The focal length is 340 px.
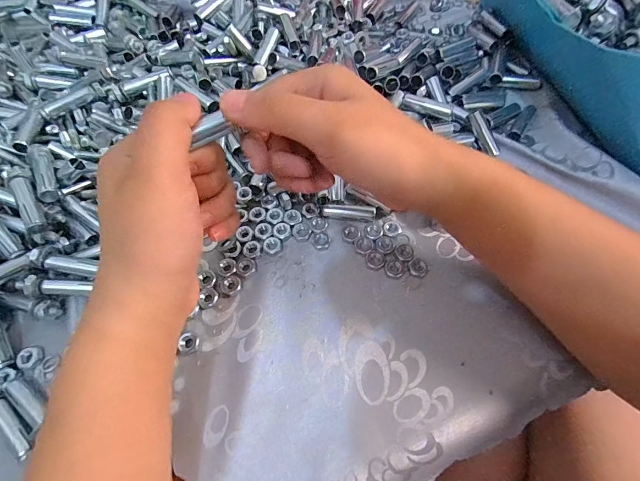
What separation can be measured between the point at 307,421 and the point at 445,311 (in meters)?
0.112

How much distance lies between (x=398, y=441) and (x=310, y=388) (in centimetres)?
5.8

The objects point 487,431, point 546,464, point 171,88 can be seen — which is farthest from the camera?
point 546,464

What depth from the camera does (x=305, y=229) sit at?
254mm

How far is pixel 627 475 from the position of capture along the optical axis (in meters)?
0.291

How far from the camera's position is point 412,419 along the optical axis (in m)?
0.197

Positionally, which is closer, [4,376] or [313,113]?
[313,113]

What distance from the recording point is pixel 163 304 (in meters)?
0.145

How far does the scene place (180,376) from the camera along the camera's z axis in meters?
0.213

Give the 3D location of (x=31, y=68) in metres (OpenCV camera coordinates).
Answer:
(-0.258, -0.153, 0.302)

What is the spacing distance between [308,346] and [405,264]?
0.087m

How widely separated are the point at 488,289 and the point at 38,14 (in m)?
0.530

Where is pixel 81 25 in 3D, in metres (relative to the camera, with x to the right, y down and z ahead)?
(-0.257, -0.231, 0.365)

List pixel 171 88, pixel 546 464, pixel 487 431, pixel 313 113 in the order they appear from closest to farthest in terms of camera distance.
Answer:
pixel 313 113
pixel 487 431
pixel 171 88
pixel 546 464

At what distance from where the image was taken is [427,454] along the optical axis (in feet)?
0.630

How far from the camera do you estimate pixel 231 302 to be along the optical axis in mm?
233

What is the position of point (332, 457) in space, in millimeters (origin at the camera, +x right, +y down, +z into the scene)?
(7, 122, 190)

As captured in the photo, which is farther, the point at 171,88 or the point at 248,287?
the point at 171,88

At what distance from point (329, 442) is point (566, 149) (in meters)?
0.278

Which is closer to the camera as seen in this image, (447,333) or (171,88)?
(447,333)

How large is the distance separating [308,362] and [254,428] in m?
0.048

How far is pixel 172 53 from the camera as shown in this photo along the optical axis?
1.039 feet

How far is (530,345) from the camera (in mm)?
212
